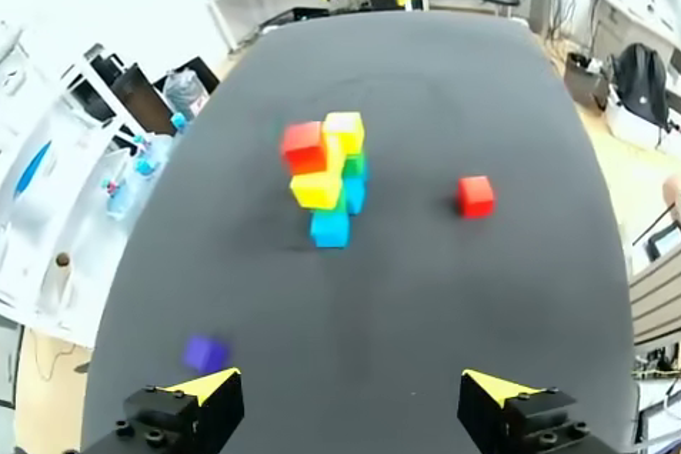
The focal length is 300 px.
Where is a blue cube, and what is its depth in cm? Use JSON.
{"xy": [330, 226], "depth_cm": 28.2}
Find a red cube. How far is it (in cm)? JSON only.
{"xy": [476, 194], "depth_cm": 26.7}
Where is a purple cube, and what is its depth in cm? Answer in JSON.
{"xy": [207, 354], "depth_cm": 25.5}
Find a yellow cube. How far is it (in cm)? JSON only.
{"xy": [343, 129], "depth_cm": 25.1}
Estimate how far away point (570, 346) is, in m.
0.218
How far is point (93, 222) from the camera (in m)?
1.282
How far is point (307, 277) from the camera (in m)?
0.299
